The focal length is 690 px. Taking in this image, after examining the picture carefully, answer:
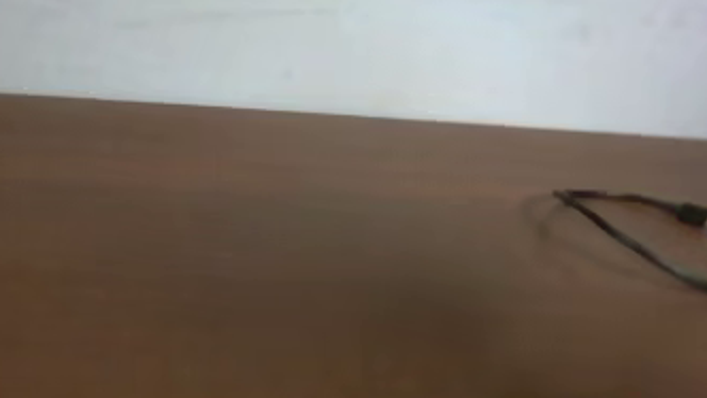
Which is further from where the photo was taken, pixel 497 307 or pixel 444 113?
pixel 444 113

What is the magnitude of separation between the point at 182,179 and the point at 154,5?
171mm

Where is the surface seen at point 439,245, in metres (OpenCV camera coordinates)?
(0.055, 0.031, 0.483)

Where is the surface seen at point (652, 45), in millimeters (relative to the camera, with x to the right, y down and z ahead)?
(274, -144, 700)

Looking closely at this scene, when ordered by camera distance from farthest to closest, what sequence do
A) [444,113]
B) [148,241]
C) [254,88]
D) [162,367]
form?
[444,113]
[254,88]
[148,241]
[162,367]

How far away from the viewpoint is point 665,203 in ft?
1.99

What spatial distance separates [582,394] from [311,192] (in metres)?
0.22

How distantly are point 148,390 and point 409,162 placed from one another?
33.0cm

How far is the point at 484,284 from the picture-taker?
45.2 cm

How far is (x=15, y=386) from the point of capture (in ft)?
0.97

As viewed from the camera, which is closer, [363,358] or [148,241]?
[363,358]

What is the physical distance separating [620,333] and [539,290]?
0.164ft

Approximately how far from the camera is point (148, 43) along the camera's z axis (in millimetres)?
574

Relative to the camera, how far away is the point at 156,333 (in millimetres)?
346

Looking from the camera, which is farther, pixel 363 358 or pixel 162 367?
pixel 363 358

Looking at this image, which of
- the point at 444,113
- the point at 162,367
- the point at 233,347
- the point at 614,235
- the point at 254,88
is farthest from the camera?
the point at 444,113

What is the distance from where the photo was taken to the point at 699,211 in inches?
23.13

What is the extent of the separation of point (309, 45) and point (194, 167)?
17.1 centimetres

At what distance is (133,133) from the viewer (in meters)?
0.54

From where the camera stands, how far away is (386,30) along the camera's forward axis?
624mm

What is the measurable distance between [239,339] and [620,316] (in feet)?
0.78

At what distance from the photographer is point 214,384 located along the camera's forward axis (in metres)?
0.33

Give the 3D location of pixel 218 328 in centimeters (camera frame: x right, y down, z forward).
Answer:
(-7.2, 6.9, 36.1)
